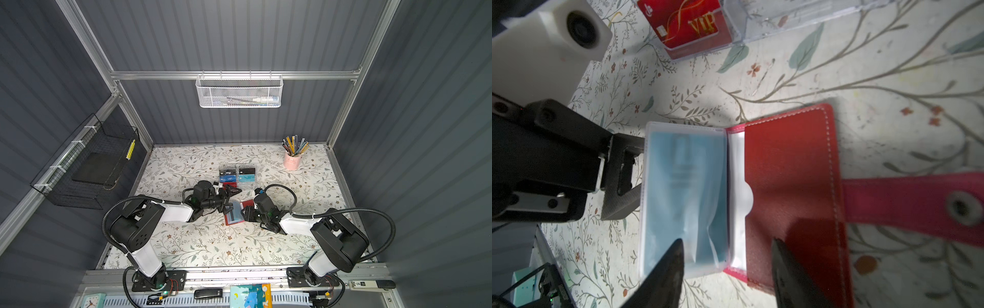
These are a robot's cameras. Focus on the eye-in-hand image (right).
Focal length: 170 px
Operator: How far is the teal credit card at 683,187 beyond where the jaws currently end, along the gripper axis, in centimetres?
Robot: approx. 3.4 cm
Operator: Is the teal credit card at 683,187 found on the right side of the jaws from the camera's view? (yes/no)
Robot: no
